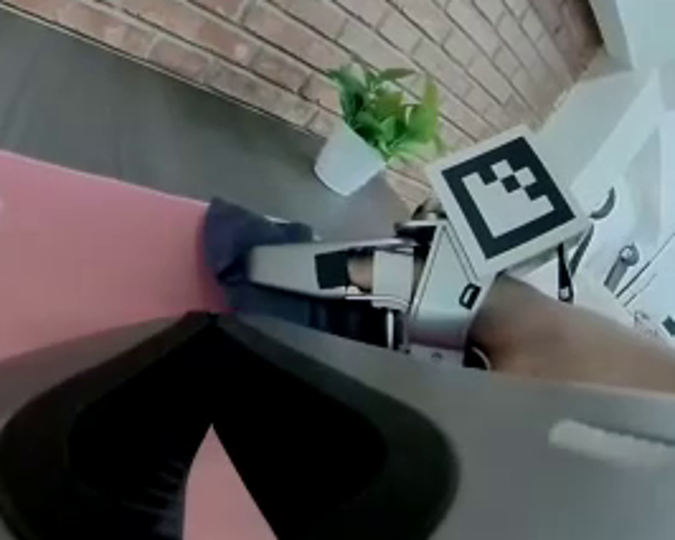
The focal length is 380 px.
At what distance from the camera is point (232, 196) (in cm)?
40.2

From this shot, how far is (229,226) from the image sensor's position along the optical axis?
0.852ft

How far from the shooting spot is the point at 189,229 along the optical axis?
318 millimetres

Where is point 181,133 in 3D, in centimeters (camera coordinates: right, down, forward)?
(-18.5, -16.1, 41.5)

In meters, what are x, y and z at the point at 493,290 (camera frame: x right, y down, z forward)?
(0.078, 0.012, 0.204)

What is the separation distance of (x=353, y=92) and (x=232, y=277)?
396mm

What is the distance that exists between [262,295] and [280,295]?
1.2 cm

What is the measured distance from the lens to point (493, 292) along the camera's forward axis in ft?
0.667

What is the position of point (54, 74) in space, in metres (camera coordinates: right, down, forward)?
(-0.302, -0.199, 0.298)

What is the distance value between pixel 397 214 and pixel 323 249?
21.42 inches

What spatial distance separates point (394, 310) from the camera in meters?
0.236

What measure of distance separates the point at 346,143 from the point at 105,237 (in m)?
0.408

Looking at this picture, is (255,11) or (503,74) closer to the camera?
(255,11)

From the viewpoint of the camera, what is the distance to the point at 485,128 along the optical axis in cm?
106.0

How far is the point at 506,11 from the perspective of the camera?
761 millimetres

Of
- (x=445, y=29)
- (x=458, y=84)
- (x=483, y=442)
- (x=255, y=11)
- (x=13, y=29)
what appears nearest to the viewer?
(x=483, y=442)

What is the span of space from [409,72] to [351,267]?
16.74 inches

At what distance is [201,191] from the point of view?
1.206 feet

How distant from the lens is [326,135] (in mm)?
780

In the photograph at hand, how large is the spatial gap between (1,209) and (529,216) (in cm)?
30.8

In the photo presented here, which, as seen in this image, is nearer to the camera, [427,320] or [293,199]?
[427,320]

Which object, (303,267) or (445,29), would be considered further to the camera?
(445,29)

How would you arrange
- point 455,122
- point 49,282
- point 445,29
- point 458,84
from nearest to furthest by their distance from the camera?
point 49,282, point 445,29, point 458,84, point 455,122
